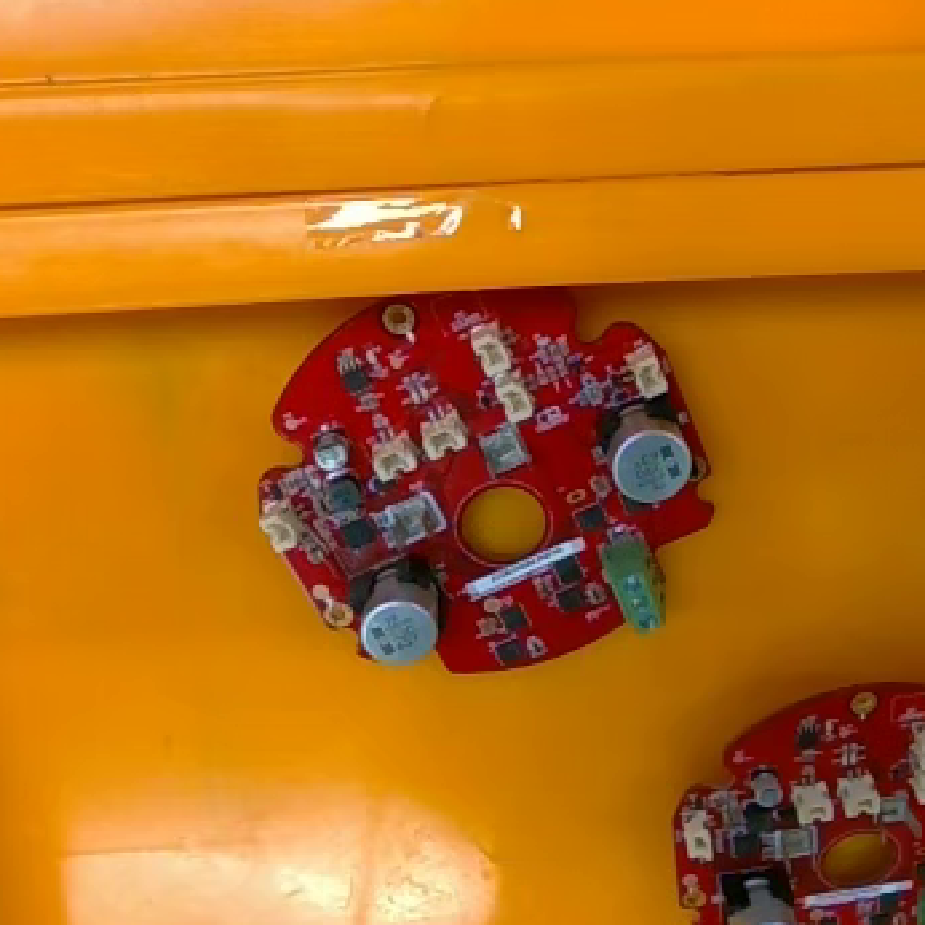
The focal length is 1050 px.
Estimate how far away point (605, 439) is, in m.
0.21
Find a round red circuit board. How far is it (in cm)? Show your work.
Pixel: (394, 429)
Opposite edges: (259, 493), (708, 470)
Apparent span = sqrt((708 - 259)^2 + (493 - 470)^2) = 450 px
Actual span: about 9.4 cm
Distance from the camera = focal length * actual span / apparent span = 1050 * 9.4 / 450 = 21.9 cm
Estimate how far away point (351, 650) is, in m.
0.24
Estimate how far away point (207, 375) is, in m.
0.22
